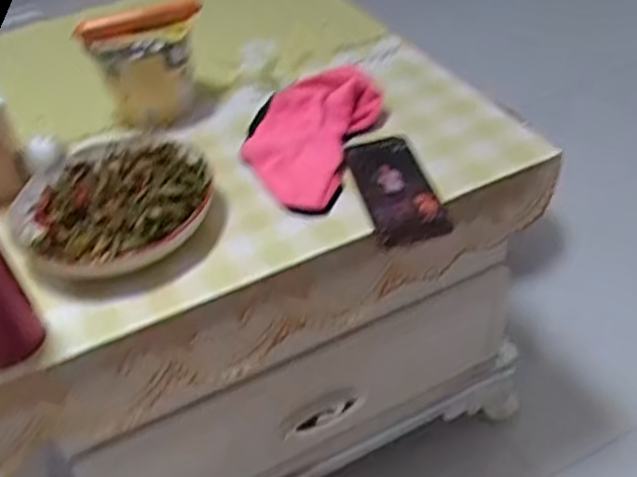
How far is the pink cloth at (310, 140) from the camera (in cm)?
77.3
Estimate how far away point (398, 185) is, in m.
0.704
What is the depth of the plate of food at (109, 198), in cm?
71.1
